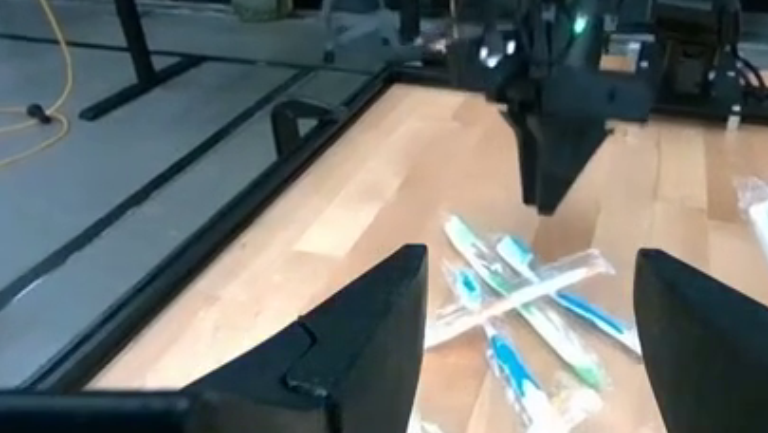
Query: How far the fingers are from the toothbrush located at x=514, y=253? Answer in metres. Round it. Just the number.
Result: 0.40
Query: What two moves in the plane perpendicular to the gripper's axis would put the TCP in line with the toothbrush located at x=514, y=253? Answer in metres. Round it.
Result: 0.02 right and 0.18 down
